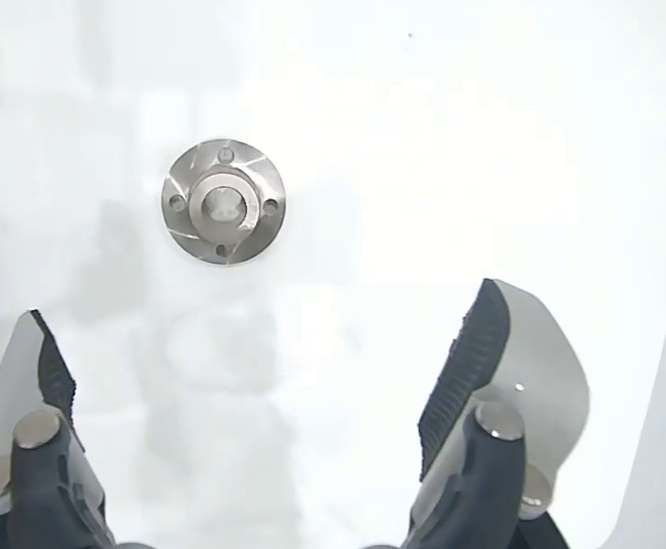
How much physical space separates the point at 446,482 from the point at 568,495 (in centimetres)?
29.8

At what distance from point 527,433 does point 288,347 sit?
0.163m

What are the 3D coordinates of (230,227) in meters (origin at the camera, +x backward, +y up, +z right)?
(-0.207, 0.020, -0.049)

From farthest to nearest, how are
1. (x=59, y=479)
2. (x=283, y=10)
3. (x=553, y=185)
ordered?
(x=553, y=185), (x=283, y=10), (x=59, y=479)

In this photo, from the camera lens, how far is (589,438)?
0.300 m

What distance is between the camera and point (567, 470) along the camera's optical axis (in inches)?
12.05

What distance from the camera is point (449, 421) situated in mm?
89

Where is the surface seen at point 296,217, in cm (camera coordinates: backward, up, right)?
(-21.5, 2.5, -1.8)

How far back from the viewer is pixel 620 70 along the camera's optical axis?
8.87 inches

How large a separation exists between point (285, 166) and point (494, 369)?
14.6cm

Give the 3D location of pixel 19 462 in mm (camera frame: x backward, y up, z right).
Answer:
(-69, -33, -53)

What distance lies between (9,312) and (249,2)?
0.183 metres

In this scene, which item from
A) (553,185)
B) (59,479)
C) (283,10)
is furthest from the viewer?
(553,185)

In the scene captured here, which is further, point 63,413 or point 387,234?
point 387,234

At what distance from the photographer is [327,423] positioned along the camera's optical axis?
25.5 centimetres

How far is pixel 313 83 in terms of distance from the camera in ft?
0.646

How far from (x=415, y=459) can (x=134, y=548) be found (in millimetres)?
240

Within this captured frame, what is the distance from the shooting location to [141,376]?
224mm

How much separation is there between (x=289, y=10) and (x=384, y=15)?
42 mm

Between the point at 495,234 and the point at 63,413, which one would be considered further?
the point at 495,234

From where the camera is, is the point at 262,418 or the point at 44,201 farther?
the point at 262,418

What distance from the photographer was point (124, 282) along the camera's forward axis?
0.207m

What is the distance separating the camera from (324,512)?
0.276 m
